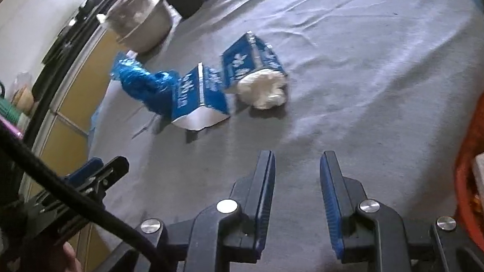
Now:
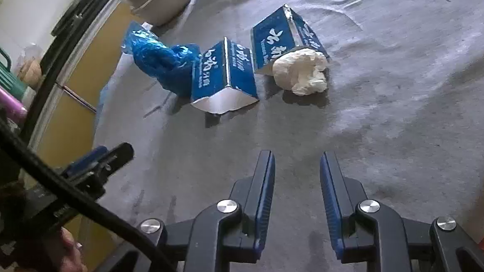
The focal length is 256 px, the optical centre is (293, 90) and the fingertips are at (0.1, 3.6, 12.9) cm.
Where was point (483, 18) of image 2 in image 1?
[426, 26]
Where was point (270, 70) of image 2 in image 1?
[236, 90]
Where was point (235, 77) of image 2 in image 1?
[208, 98]
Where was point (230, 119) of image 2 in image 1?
[207, 134]
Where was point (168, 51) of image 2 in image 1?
[151, 77]
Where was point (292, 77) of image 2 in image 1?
[254, 94]
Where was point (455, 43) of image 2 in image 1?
[398, 52]
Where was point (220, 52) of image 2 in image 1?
[195, 76]
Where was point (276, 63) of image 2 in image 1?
[240, 83]
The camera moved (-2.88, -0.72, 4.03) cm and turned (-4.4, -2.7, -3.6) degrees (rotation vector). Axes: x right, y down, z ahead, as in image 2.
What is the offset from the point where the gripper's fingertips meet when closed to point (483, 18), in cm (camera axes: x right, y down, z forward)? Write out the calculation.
In image 1: (426, 26)
Lens distortion: too large to triangulate
Estimated depth ≈ 20.6 cm
Right of the camera ≈ 19.9 cm
Down from the camera ≈ -7.5 cm
Offset = (right, down, depth) - fingertips = (19.9, -7.5, 20.6) - (0.1, 3.6, 12.9) = (19.8, -11.1, 7.7) cm
If I closed now, would that point be between the fingertips? no
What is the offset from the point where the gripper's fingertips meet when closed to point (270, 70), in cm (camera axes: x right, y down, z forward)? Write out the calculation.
In image 1: (236, 90)
Lens distortion: small
Without the rotation = (236, 90) rotated by (4.4, 2.7, 3.6) degrees = (249, 67)
Shift in x = 249 - 270 = -21 px
Pixels from centre = 249 - 293 = -44 px
Depth = (focal length · move right - pixels from centre · move ahead) / shift = (256 · (-2.88) - (-44) · 4.03) / (-21) = (-737.28 - (-177.32)) / (-21) = -559.96 / (-21) = 26.7 cm
Right of the camera = (x - centre x) · depth / focal length = (270 - 293) · 26.7 / 256 = -2.4 cm
Down from the camera = (y - centre y) · depth / focal length = (70 - 90) · 26.7 / 256 = -2.1 cm
Offset = (right, down, depth) - fingertips = (-2.4, -2.1, 26.7) - (0.1, 3.6, 12.9) = (-2.5, -5.7, 13.8) cm
If I closed now, would that point be between the fingertips? no
